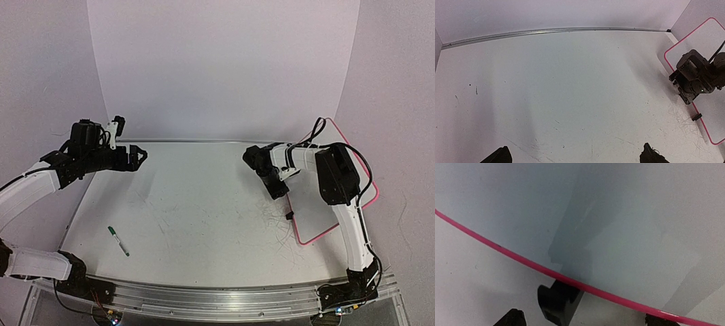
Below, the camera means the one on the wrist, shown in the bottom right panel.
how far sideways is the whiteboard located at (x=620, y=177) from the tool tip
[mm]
21 millimeters right.
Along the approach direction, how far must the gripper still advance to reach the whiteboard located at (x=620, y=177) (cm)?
5.4 centimeters.
